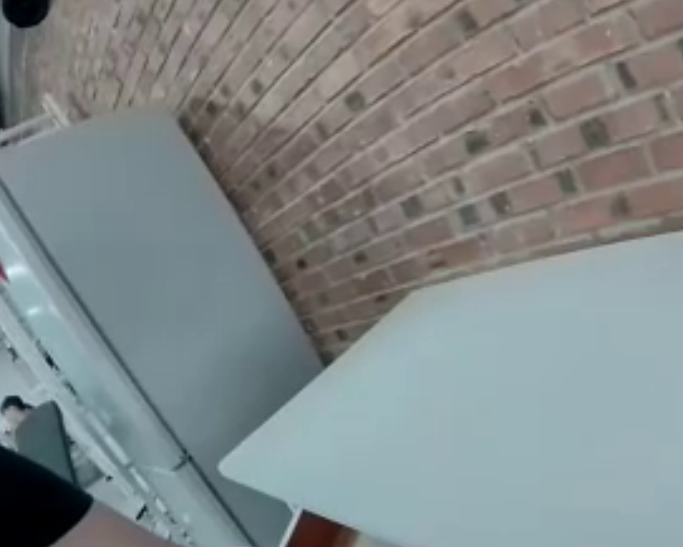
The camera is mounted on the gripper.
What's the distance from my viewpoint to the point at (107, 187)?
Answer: ~79 cm
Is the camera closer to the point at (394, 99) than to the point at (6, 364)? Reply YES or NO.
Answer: YES
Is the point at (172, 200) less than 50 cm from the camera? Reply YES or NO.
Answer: NO
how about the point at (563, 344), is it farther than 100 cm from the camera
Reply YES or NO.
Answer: NO
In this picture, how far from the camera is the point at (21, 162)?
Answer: ~67 cm
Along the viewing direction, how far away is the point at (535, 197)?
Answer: ~69 cm
